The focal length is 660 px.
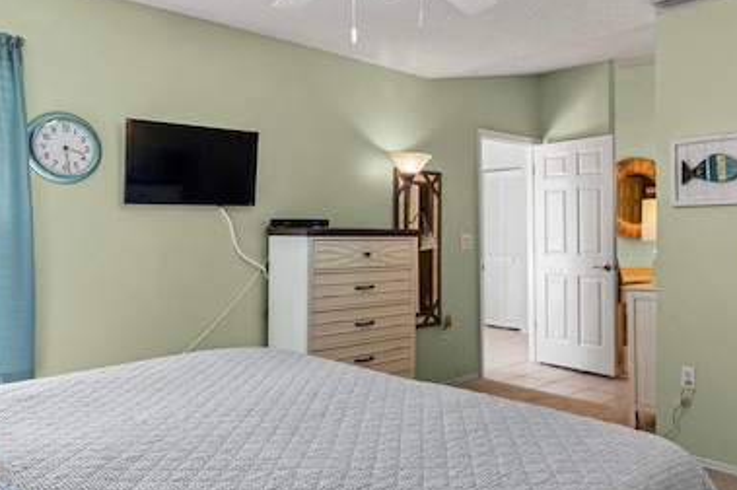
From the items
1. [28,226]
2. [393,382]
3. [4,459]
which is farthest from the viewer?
[28,226]

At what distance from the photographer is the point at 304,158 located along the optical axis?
13.9 feet

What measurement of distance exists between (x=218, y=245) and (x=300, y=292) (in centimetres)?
56

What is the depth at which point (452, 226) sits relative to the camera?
513 cm

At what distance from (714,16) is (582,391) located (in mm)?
2766

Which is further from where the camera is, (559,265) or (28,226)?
(559,265)

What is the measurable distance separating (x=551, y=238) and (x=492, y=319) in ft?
8.55

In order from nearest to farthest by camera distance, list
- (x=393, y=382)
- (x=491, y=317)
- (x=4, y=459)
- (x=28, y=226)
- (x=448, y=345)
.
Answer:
(x=4, y=459) < (x=393, y=382) < (x=28, y=226) < (x=448, y=345) < (x=491, y=317)

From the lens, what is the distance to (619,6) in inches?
133

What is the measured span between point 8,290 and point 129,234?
628mm

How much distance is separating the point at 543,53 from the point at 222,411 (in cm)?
348

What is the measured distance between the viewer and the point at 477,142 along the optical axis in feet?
17.4

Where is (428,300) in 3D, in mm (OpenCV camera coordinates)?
(462, 424, 4929)

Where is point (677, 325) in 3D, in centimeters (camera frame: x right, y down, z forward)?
(164, 43, 335)

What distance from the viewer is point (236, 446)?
142 centimetres

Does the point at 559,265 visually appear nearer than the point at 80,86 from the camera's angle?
No

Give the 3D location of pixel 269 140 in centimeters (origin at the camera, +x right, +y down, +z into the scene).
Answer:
(-59, -62, 406)

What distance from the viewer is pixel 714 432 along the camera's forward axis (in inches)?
126

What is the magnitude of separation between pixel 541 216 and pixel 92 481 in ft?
16.6

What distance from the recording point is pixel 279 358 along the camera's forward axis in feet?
7.73

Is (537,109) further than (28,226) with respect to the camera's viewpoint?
Yes

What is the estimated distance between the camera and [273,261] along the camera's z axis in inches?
155

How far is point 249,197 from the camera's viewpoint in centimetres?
390
